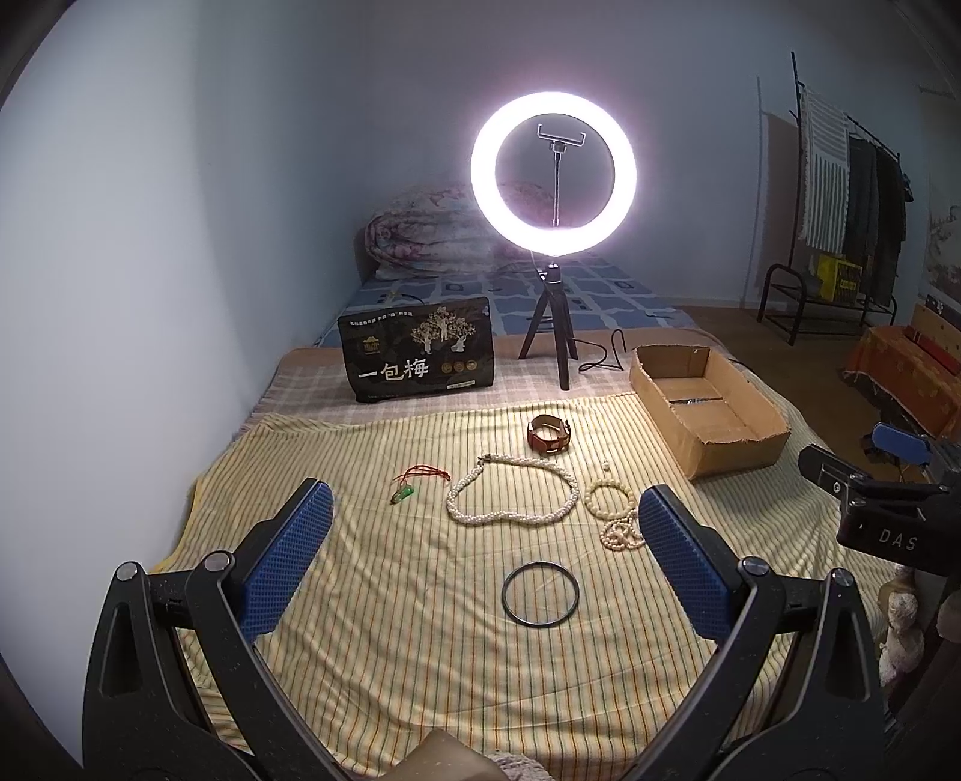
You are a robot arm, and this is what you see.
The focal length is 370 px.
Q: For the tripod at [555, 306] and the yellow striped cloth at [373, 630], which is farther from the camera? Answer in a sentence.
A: Looking at the tripod at [555, 306] and the yellow striped cloth at [373, 630], the one further back is the tripod.
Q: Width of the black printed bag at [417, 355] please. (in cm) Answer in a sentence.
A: The black printed bag at [417, 355] has a width of 14.5 centimetres.
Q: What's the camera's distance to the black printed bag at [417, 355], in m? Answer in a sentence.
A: In camera coordinates, the black printed bag at [417, 355] has a depth of 0.577 metres.
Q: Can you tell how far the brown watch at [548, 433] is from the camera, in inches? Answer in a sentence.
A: From where the picture was taken, the brown watch at [548, 433] is about 19.9 inches away.
